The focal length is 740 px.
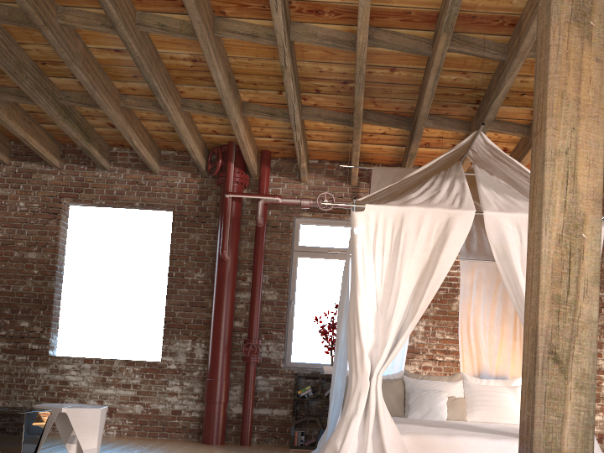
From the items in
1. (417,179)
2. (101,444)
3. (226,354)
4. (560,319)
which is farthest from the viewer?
(226,354)

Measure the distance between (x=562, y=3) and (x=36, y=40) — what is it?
15.0 ft

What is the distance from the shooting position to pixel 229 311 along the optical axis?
8.41m

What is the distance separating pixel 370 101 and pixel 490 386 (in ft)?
9.76

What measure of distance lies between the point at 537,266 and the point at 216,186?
5932mm

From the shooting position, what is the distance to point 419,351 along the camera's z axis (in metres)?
8.47

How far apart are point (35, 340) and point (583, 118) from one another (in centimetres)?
707

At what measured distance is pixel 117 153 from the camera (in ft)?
29.9

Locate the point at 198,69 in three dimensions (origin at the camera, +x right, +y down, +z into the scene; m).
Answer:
(-0.91, -1.37, 6.83)

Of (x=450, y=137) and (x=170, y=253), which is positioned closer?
(x=450, y=137)

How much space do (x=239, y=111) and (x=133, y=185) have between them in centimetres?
230

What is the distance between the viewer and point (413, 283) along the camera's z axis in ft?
16.9

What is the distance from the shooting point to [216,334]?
8.34 meters

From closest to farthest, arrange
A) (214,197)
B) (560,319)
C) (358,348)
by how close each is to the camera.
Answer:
1. (560,319)
2. (358,348)
3. (214,197)

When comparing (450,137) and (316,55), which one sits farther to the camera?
(450,137)

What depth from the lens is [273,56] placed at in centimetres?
646

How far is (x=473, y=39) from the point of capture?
5815 millimetres

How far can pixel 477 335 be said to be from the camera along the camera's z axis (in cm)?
719

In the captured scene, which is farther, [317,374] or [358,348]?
[317,374]

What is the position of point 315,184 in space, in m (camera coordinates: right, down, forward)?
(0.16, -0.48, 8.91)

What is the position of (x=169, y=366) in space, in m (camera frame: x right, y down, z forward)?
(-1.52, 1.62, 8.60)

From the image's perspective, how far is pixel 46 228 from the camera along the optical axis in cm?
899

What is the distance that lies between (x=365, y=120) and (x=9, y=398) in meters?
5.14
